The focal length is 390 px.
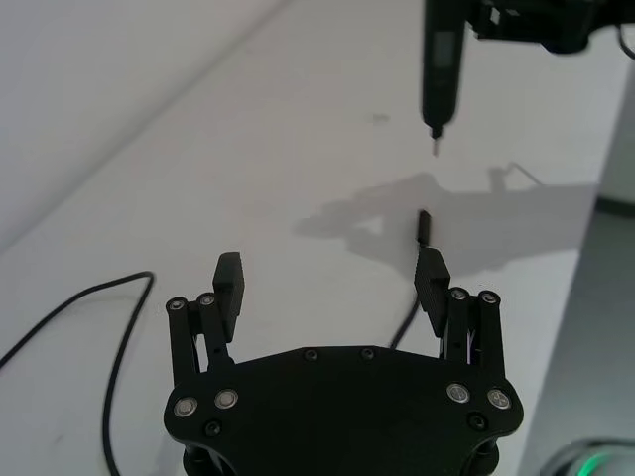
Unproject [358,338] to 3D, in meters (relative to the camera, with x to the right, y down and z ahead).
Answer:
(0.028, 0.067, 0.271)

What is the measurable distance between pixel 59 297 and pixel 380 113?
368 millimetres

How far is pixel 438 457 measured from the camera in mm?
86

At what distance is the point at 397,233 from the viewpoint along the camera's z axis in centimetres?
31.8

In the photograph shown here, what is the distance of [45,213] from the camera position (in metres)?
0.463

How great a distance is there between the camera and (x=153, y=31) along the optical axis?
1.630ft

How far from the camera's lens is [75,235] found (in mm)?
414

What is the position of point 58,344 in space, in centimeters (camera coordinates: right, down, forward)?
(-22.0, 8.7, 32.8)

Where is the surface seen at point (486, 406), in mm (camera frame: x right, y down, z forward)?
(43, 41, 98)

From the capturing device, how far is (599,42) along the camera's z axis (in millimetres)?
409

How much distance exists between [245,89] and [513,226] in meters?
0.383

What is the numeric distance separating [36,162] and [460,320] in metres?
0.484

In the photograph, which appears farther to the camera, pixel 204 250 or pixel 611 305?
pixel 611 305

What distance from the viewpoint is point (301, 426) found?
9.3 cm

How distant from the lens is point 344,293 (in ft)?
0.970

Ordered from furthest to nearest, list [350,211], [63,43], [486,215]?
1. [63,43]
2. [350,211]
3. [486,215]

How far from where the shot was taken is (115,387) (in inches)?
11.46

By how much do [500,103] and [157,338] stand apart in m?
0.384

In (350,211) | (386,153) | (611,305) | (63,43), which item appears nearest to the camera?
(350,211)

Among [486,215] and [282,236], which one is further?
[282,236]

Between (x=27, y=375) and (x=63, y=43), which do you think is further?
(x=63, y=43)

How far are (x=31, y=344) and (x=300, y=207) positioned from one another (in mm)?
262

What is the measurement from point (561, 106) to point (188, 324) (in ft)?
1.271
